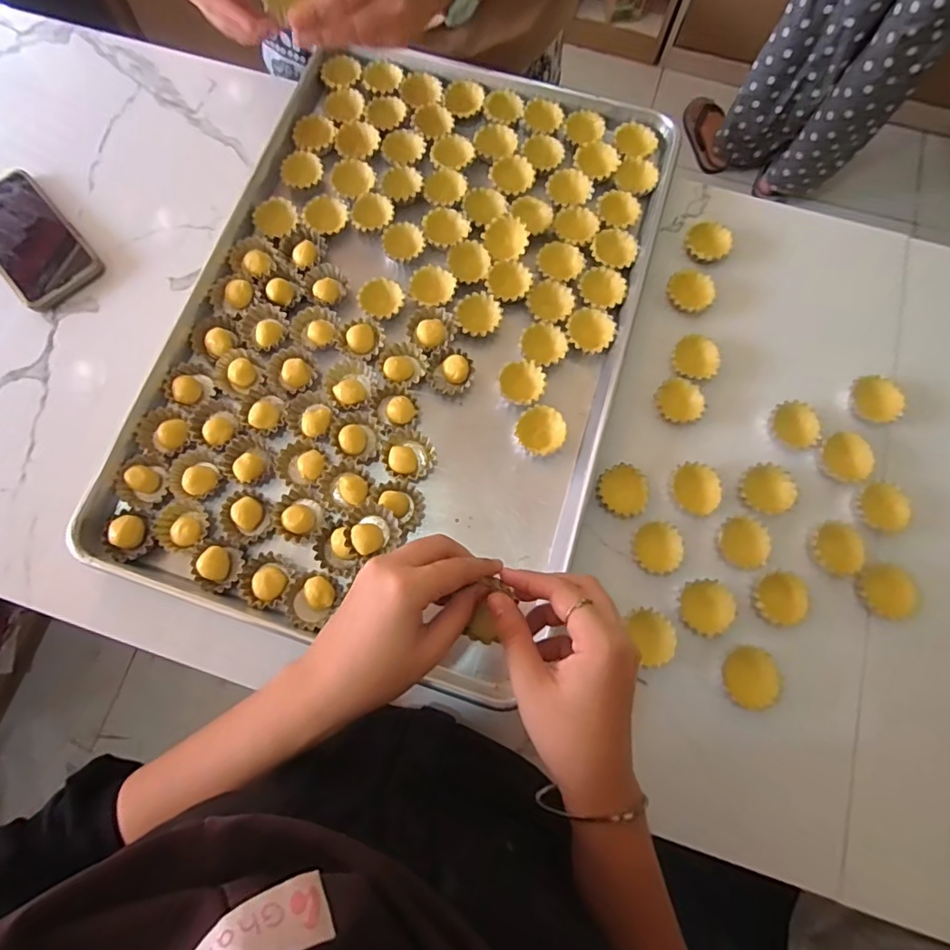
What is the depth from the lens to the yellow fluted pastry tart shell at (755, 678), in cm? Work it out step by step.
Opposite edges: (752, 646), (752, 711)
Physical size across the line of sight ≈ 5.2 cm
Size in pixels = 711 - 646 = 65 px
Focal length ≈ 520 px
Distance from the camera = focal length · physical size / size in pixels = 520 · 5.2 / 65 = 41.6 cm
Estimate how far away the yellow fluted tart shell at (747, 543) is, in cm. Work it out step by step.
Opposite edges: (717, 543), (771, 543)
Physical size across the line of sight ≈ 4.6 cm
Size in pixels = 771 - 717 = 54 px
Distance from the camera = focal length · physical size / size in pixels = 520 · 4.6 / 54 = 44.3 cm
